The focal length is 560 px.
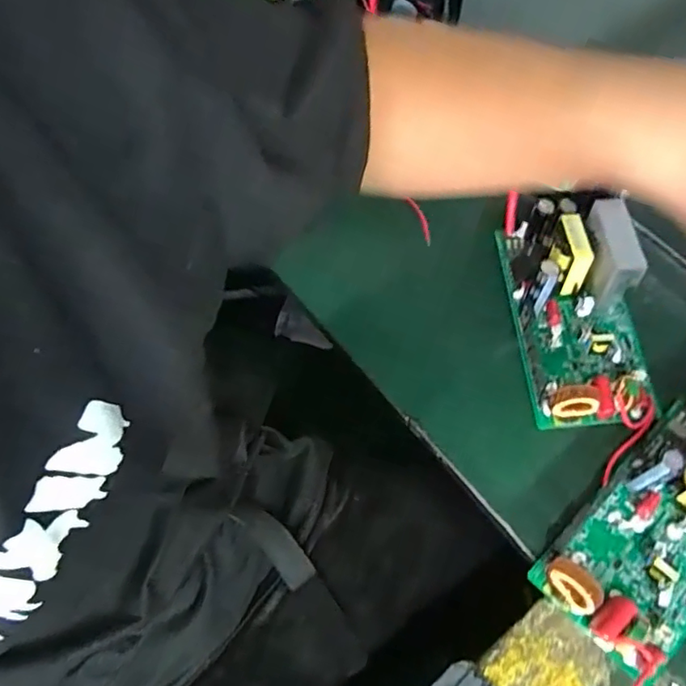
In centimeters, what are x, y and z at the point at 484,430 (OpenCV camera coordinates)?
(11.7, 7.2, 44.2)

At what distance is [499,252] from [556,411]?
0.512 feet

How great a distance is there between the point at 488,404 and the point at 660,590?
0.622 feet

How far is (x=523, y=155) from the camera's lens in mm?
261

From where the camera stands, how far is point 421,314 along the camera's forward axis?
0.508 meters

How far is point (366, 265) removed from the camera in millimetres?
512

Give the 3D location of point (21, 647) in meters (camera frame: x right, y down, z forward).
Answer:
(-0.178, 0.171, 0.320)

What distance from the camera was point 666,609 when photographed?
1.048 feet

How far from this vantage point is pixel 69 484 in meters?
0.253

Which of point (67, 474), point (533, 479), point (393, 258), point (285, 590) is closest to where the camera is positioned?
point (67, 474)

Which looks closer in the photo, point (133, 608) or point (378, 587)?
point (133, 608)

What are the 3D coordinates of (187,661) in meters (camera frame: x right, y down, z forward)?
(-0.107, 0.223, 0.384)

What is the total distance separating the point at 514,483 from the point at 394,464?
140mm

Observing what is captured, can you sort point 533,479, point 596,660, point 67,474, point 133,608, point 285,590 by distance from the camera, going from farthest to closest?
1. point 285,590
2. point 533,479
3. point 133,608
4. point 596,660
5. point 67,474

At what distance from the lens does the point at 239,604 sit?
1.337 feet

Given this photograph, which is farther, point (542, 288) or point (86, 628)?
point (542, 288)

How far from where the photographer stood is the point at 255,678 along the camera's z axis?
44.8 centimetres

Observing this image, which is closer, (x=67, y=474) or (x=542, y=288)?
(x=67, y=474)

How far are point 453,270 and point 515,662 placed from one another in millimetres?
316

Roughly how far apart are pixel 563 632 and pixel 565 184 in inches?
10.41

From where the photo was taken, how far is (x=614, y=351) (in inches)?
16.03

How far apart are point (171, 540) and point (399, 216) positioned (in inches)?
12.41

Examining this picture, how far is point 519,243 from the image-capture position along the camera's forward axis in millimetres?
479
